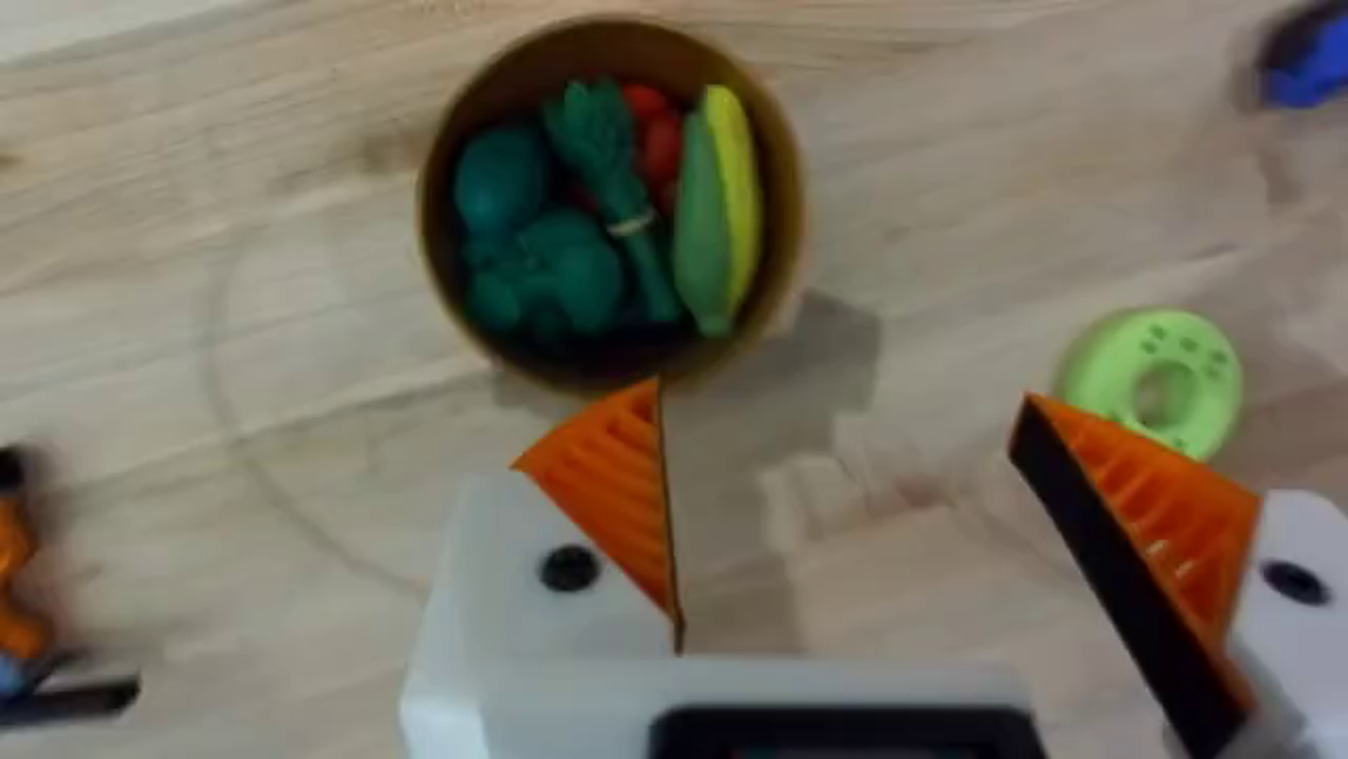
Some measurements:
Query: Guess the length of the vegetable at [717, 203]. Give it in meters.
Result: Around 0.096 m long.
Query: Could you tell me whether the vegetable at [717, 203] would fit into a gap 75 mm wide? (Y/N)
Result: Y
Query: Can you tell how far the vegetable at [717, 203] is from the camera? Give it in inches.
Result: About 11.2 in.
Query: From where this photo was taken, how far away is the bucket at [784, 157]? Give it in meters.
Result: I'd estimate 0.295 m.
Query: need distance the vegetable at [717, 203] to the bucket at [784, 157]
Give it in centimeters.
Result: ~3.5 cm
